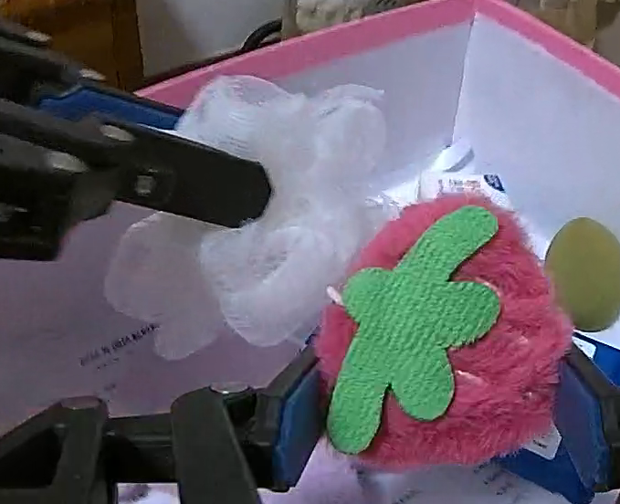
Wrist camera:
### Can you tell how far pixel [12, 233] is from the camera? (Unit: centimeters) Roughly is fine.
About 11 centimeters.

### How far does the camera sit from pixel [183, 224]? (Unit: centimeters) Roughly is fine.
About 18 centimeters.

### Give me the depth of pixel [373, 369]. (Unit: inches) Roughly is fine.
About 5 inches.

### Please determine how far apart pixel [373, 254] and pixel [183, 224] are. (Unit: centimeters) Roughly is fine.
About 6 centimeters.

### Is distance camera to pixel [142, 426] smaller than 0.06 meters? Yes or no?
No.

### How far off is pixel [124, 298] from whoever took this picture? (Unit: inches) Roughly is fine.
About 7 inches.

